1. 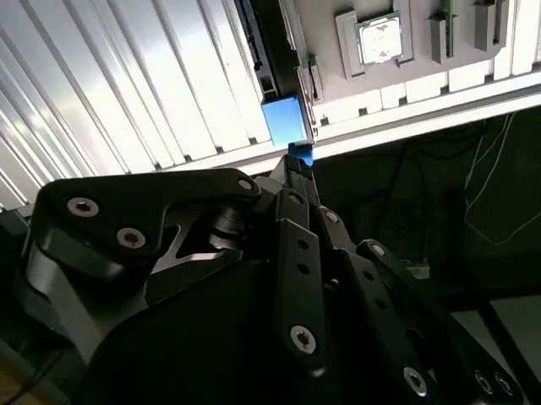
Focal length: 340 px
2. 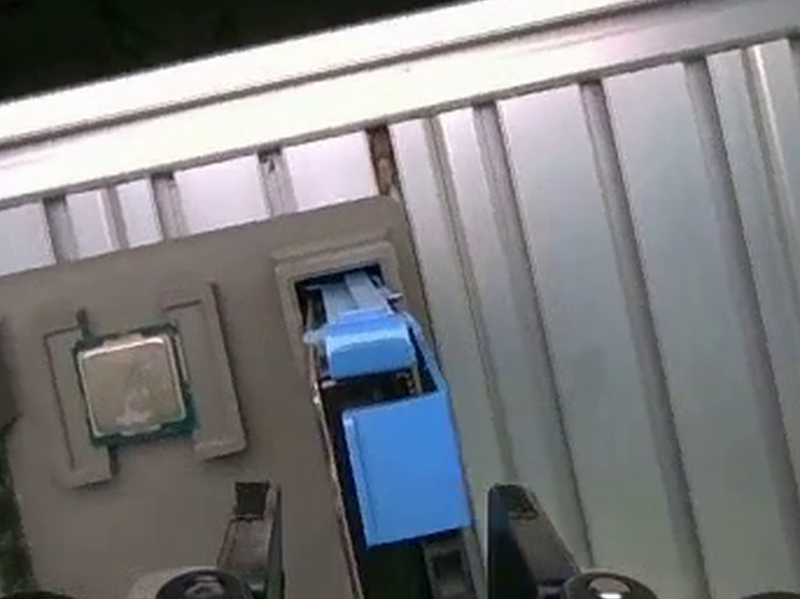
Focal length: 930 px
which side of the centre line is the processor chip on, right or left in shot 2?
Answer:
left
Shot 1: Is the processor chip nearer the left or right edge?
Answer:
right
